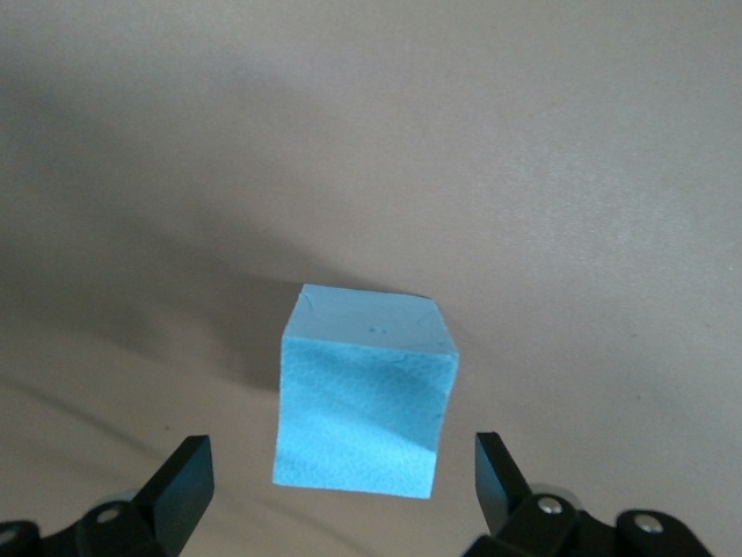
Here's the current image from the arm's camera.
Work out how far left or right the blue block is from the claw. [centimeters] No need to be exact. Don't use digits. Right: one centimetre.
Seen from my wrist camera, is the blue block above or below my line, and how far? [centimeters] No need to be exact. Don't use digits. Up: four centimetres.
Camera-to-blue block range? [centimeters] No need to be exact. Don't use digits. Fourteen centimetres.
